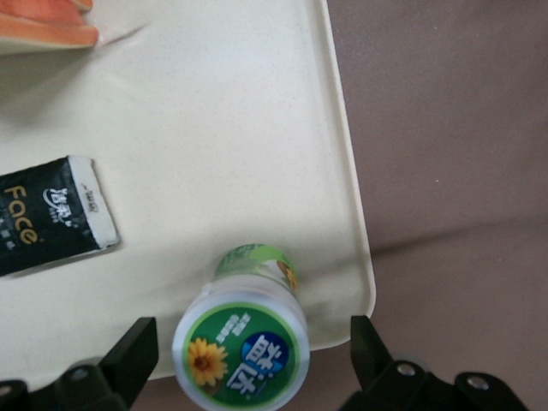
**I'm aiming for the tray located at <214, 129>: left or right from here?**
That's left.

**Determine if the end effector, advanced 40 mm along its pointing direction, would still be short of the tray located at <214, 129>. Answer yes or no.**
Yes

